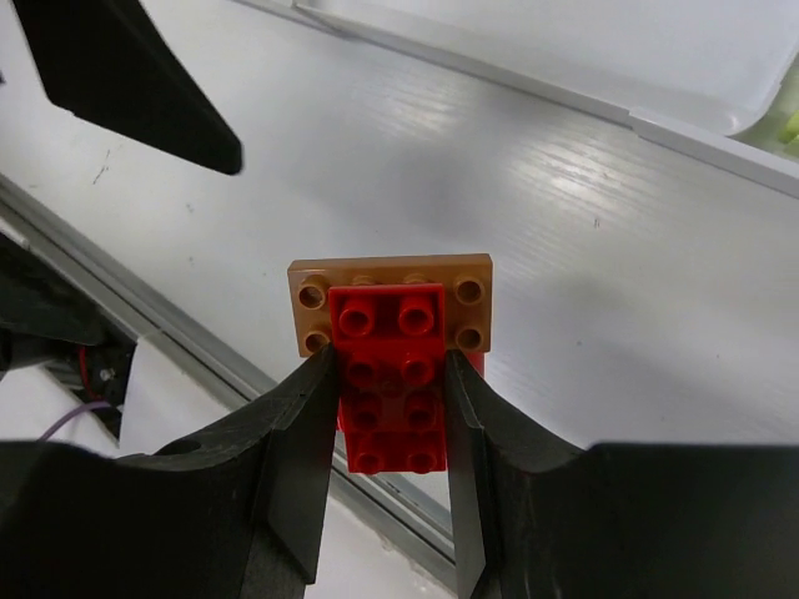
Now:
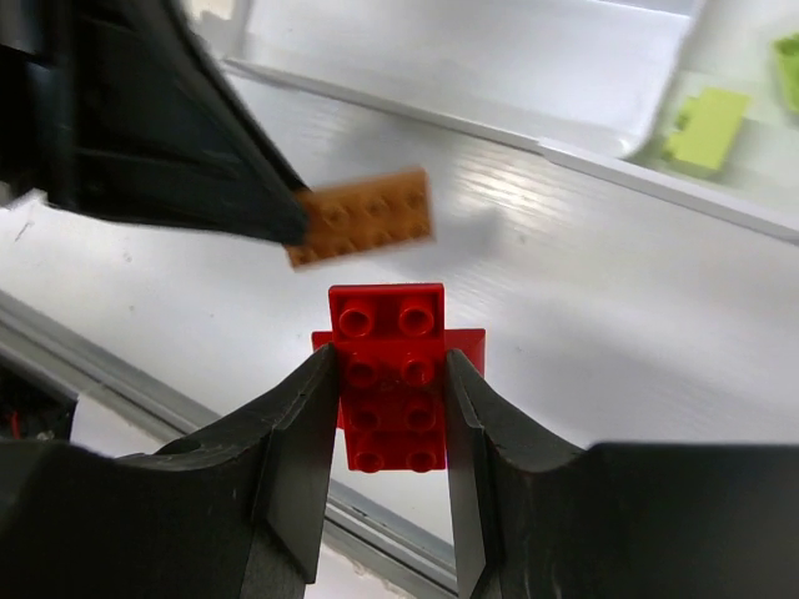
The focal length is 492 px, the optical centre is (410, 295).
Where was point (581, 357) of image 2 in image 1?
[649, 359]
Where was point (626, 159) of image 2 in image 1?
[734, 137]
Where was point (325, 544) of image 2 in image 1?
[356, 517]
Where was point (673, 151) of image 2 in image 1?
[795, 132]
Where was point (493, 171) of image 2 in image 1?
[573, 144]
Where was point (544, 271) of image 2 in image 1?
[618, 260]
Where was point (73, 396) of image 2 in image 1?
[133, 338]
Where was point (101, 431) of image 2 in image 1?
[156, 376]
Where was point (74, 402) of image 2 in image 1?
[134, 344]
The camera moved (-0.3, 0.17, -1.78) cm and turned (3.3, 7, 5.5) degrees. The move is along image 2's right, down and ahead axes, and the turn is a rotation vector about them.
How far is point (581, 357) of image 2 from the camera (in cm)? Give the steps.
Match in image 1: (649, 359)
Lens distortion: small
With the camera's turn undone = (649, 359) rotated by (-3.3, -7, -5.5) degrees = (586, 365)
Shift in y = 365 − 357 = 8 px, too small to triangulate
Depth by eye ≈ 27.0 cm
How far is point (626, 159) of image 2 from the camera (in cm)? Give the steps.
Match in image 1: (734, 137)
Lens distortion: small
With the camera's turn undone = (734, 137) rotated by (-3.3, -7, -5.5) degrees = (636, 152)
Shift in x = 636 − 626 = 10 px
Pixels from centre = 636 − 410 = 226 px
Depth = (focal length × move right − pixels from centre × move ahead) ÷ shift = (492 × (-0.3) − 226 × (-1.78)) ÷ 10 = (-147.6 − (-402.28)) ÷ 10 = 254.68 ÷ 10 = 25.5 cm
